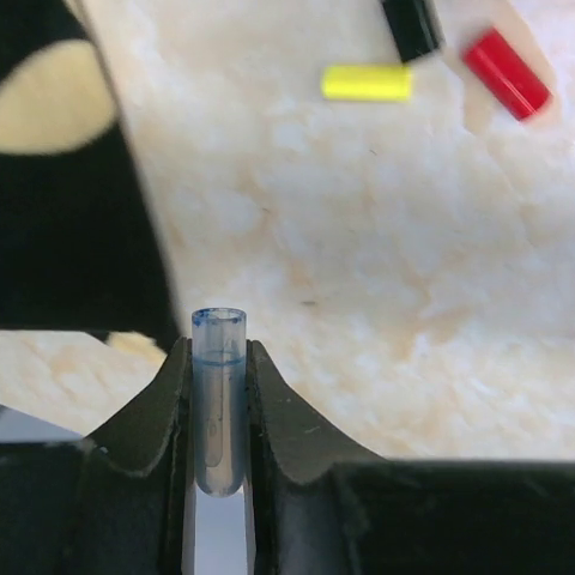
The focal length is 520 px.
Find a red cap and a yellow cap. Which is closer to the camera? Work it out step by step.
Red cap: at (491, 59), depth ≈ 16.4 cm
Yellow cap: at (353, 83), depth ≈ 18.7 cm
Compare the depths: 16.4 < 18.7
Answer: red cap
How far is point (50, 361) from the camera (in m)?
0.437
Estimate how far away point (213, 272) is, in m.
0.288
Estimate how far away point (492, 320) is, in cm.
22.7
